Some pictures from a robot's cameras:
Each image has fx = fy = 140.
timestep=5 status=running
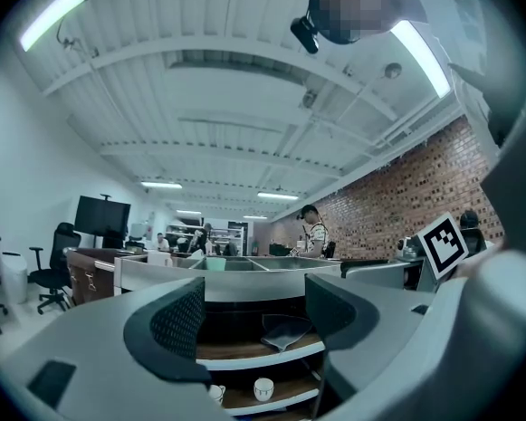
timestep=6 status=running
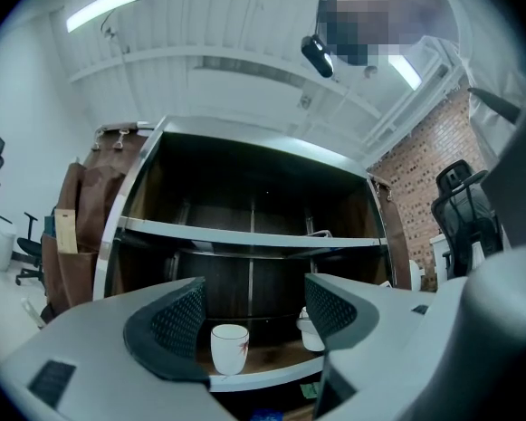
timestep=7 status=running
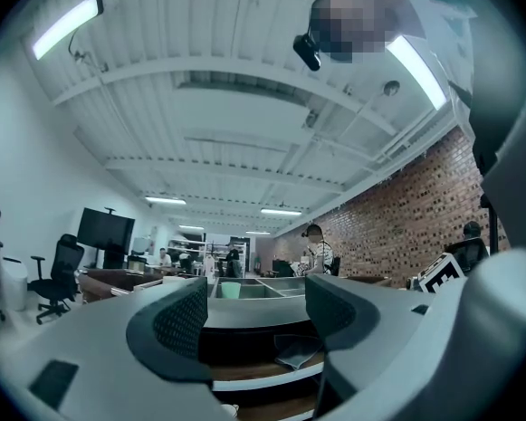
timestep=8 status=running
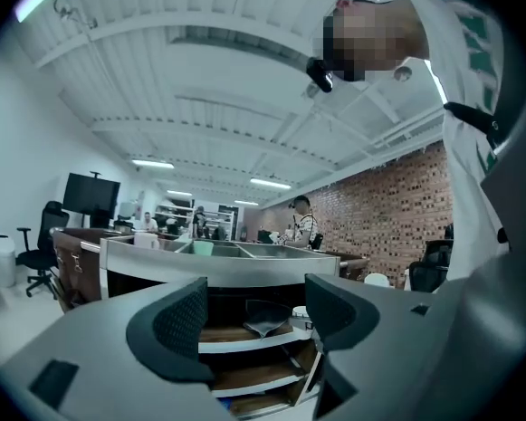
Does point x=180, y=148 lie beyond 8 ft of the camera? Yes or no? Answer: yes
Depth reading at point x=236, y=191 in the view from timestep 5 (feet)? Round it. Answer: It's about 14 ft away.
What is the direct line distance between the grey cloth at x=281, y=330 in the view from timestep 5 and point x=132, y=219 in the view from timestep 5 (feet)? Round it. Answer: Estimated: 17 ft.
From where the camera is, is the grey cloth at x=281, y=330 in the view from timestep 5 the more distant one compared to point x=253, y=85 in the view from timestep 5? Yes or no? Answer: no
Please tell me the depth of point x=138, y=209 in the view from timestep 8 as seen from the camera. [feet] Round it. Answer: 12 ft from the camera.
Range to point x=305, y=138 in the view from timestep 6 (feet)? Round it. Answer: I'd say 8 ft.
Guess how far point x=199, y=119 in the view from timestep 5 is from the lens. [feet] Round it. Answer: The depth is 5 ft.
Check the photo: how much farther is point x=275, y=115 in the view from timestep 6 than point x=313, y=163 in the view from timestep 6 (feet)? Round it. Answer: Depth difference is 4 ft.
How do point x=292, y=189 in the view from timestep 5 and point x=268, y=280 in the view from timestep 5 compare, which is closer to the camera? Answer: Point x=268, y=280 in the view from timestep 5, it seems.
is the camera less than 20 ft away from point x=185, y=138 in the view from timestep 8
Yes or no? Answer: yes
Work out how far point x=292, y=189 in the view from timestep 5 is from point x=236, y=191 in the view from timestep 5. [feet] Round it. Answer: Around 6 ft.
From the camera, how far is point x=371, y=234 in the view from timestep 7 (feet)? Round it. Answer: The depth is 8 ft.
